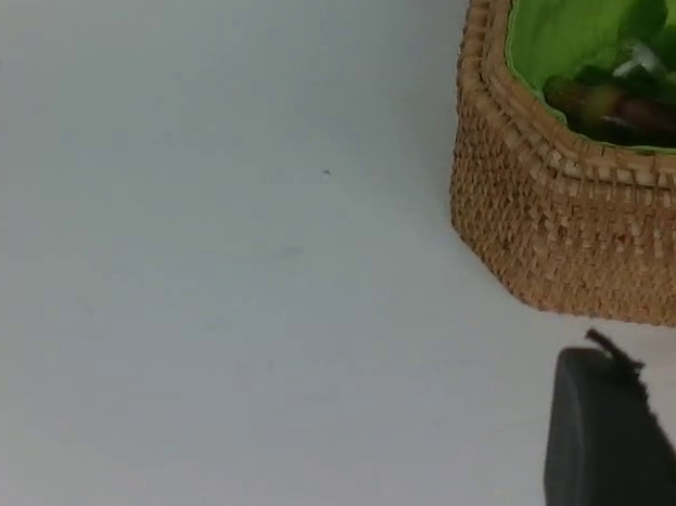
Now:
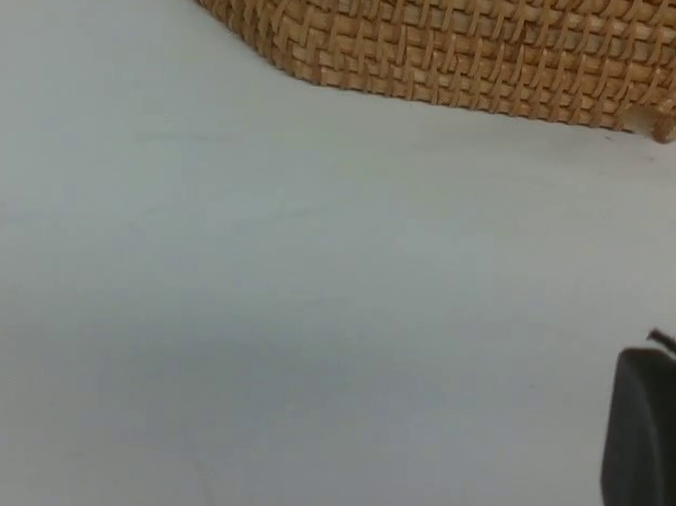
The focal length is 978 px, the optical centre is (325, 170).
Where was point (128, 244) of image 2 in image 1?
[422, 447]
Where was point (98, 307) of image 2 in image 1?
[406, 492]
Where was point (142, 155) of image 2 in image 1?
[429, 378]
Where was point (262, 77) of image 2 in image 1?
[506, 305]
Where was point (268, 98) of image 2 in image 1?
[509, 324]
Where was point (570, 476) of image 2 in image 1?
out of view
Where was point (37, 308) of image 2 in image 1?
[374, 493]
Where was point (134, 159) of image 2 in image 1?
[424, 382]
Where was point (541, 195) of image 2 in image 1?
out of view
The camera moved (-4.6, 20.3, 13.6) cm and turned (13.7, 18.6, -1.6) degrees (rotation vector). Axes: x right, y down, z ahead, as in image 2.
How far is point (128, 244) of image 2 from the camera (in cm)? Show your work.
Same point in image 1: (422, 447)
Lens distortion: small
With the camera's turn undone = (422, 447) rotated by (-13.7, -18.6, 1.6) degrees = (79, 734)
Shift in y = 734 - 244 = 490 px
Pixels from centre = 734 - 170 = 564 px
Depth = (focal length * move down - pixels from centre * move ahead) / shift = (978 * 20.3 - 564 * 13.6) / 490 = (19853.4 - 7670.4) / 490 = 12183 / 490 = 24.9 cm
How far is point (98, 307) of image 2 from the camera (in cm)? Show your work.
Same point in image 1: (406, 492)
Lens distortion: small
With the camera's turn undone = (406, 492) rotated by (-13.7, -18.6, 1.6) degrees = (58, 794)
Shift in y = 794 - 307 = 487 px
Pixels from centre = 794 - 170 = 624 px
Depth = (focal length * move down - pixels from centre * move ahead) / shift = (978 * 20.3 - 624 * 13.6) / 487 = (19853.4 - 8486.4) / 487 = 11367 / 487 = 23.3 cm
